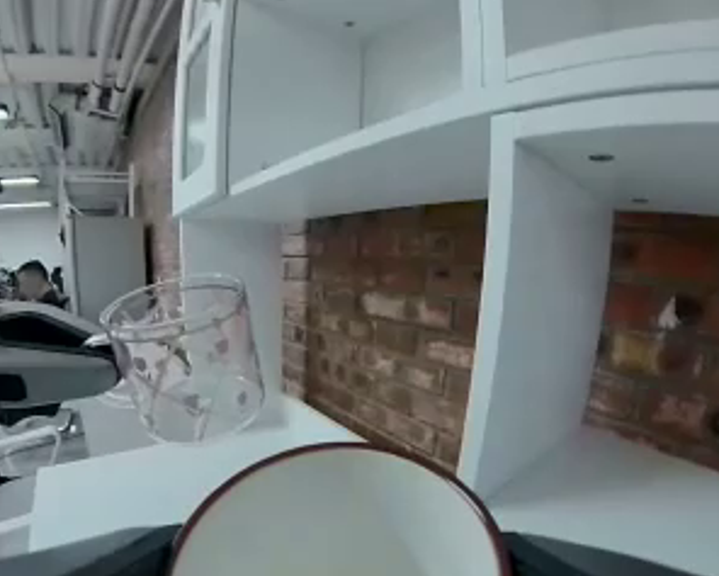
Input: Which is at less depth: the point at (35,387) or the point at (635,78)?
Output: point at (635,78)
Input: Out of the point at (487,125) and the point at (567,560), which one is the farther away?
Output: point at (487,125)
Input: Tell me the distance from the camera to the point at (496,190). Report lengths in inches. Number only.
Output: 8.0
